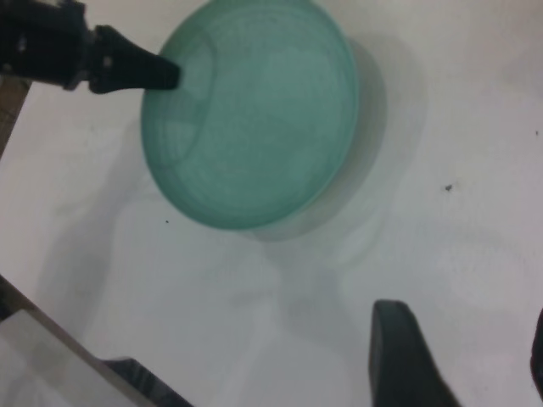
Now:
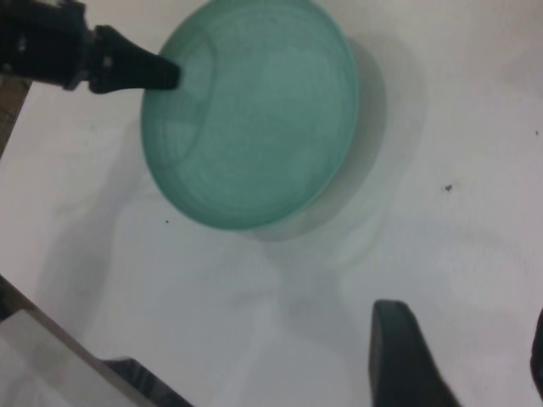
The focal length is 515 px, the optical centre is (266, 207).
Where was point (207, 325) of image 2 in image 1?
[228, 354]
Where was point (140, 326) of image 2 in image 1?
[166, 356]
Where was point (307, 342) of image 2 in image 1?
[319, 372]
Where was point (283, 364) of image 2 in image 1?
[297, 392]
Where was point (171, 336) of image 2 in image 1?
[195, 365]
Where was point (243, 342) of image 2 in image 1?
[260, 371]
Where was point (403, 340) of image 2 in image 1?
on the gripper
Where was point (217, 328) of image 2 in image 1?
[237, 358]
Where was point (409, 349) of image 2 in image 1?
on the gripper
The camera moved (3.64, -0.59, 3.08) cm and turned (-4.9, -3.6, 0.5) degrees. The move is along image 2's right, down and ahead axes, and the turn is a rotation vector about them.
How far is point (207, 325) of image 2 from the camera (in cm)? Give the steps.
Same point in image 1: (228, 354)
Lens distortion: small
With the camera's turn undone = (228, 354) rotated by (4.9, 3.6, -0.5) degrees = (262, 307)
Disparity in x = 262 - 207 = 55 px
Pixels from centre = 262 - 266 = -4 px
Depth = (focal length * move right - pixels from centre * move ahead) / disparity = (515 * 3.64 - (-4) * 3.08) / 55 = (1874.6 - (-12.32)) / 55 = 1886.92 / 55 = 34.3 cm
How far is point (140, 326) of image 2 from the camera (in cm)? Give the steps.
Same point in image 1: (166, 356)
Lens distortion: small
With the camera's turn undone = (166, 356) rotated by (4.9, 3.6, -0.5) degrees = (202, 309)
Disparity in x = 202 - 140 = 62 px
Pixels from centre = 202 - 266 = -64 px
Depth = (focal length * move right - pixels from centre * move ahead) / disparity = (515 * 3.64 - (-64) * 3.08) / 62 = (1874.6 - (-197.12)) / 62 = 2071.72 / 62 = 33.4 cm
